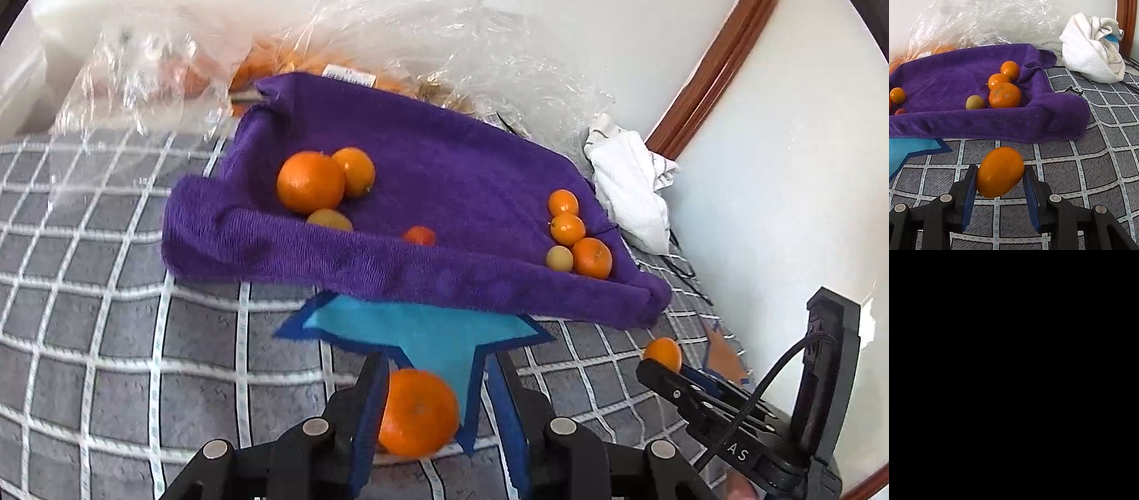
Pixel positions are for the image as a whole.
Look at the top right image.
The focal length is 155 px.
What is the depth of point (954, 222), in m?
0.063
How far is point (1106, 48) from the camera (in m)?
0.198
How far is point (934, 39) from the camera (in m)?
0.358
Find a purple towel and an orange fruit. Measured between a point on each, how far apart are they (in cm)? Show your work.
Purple towel: at (947, 79), depth: about 28.4 cm
Orange fruit: at (1000, 172), depth: about 10.1 cm
Gap across the image: about 16.6 cm
Depth gap = 28.4 - 10.1 = 18.3 cm
Distance = sqrt(gap across the image^2 + depth gap^2) = sqrt(16.6^2 + 18.3^2) = 24.7 cm
